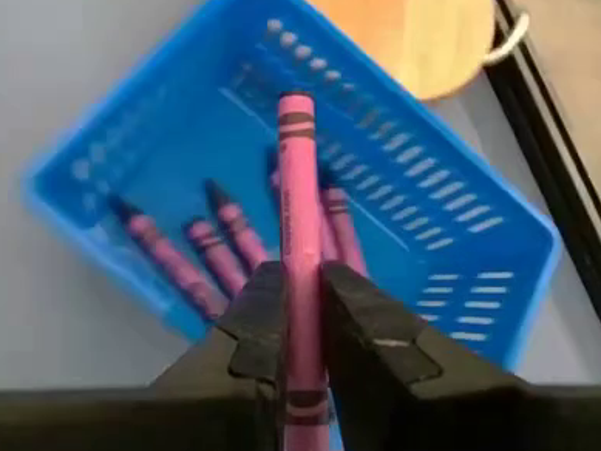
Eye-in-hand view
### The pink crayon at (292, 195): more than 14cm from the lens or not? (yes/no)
No.

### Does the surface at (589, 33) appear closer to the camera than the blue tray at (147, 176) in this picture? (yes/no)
No.

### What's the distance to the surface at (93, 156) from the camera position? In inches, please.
That's 5.7in.

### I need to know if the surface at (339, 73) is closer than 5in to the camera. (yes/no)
No.

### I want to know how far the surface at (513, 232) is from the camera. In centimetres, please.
19.9cm from the camera.

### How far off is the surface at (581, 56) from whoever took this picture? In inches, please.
The depth is 69.5in.

